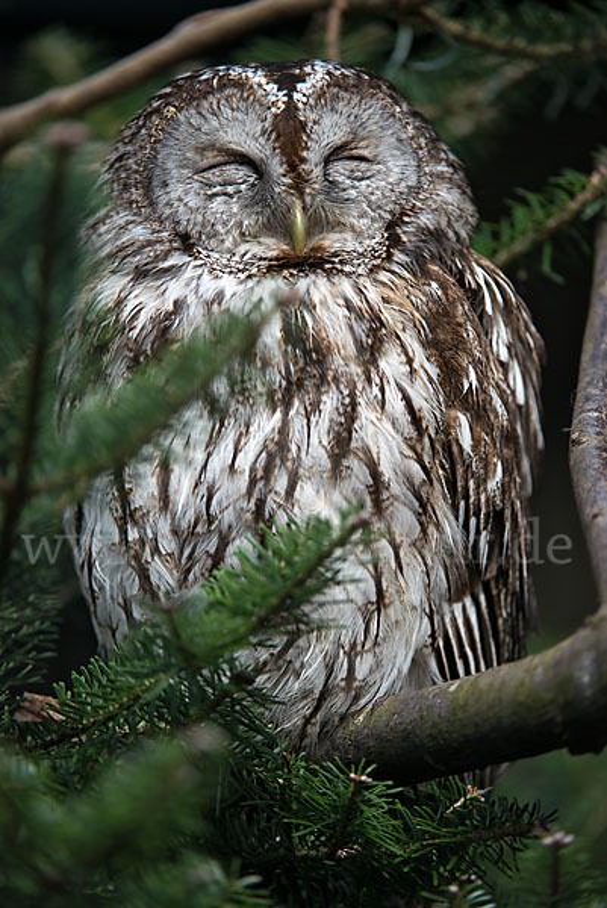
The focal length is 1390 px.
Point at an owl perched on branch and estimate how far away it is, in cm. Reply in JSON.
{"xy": [330, 363], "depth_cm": 57.6}
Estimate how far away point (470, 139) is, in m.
0.826
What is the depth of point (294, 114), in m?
0.593
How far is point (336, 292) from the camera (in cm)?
59.8
